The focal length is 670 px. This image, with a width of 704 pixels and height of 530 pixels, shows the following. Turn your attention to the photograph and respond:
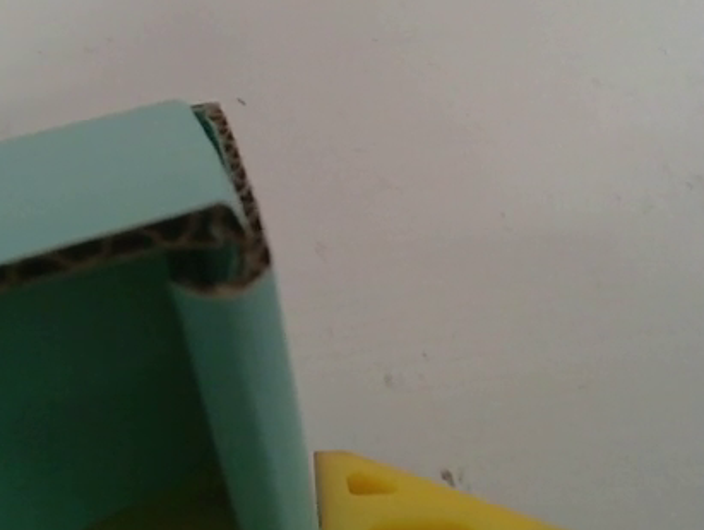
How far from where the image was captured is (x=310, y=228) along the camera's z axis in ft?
0.460

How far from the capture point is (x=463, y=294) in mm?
133

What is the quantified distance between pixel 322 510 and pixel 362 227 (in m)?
0.073

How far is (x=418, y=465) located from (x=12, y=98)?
130mm

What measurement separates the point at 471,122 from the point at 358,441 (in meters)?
0.070

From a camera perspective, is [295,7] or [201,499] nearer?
[201,499]

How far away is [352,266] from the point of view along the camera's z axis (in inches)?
5.38

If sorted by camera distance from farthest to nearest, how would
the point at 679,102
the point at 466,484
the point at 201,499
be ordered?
the point at 679,102 → the point at 466,484 → the point at 201,499

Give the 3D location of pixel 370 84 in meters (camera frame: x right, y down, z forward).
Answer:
(0.004, -0.041, 0.151)

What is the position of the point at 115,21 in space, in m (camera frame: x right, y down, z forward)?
(-0.061, -0.063, 0.164)

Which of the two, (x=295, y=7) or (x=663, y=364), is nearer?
(x=663, y=364)

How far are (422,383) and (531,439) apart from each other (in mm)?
21

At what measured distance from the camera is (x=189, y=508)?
0.249ft

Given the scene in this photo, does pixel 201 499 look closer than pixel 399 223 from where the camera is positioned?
Yes

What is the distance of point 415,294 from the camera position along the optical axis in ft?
0.438

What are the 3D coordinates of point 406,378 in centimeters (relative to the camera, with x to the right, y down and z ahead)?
(1.0, 2.1, 12.8)

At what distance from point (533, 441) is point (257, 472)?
75 mm

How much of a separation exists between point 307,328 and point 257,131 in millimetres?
47

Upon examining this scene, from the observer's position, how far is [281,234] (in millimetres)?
140

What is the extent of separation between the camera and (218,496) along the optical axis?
0.258 ft

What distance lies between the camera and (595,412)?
0.124 metres

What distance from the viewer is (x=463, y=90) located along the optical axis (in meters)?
0.148

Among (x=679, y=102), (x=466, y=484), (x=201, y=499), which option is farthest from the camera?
(x=679, y=102)
